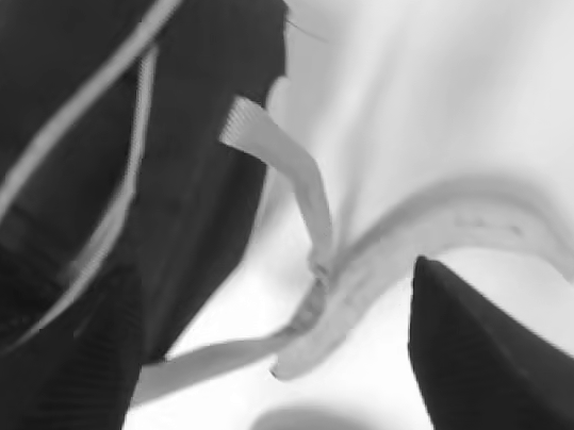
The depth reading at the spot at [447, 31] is 336 millimetres.
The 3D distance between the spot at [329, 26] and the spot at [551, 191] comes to 179 millimetres.
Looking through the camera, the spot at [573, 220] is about 308 millimetres away.
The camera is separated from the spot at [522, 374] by 77 millimetres.
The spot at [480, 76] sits 327 millimetres from the camera.
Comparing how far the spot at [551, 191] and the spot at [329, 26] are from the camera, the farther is the spot at [329, 26].
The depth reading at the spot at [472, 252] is 323 millimetres.
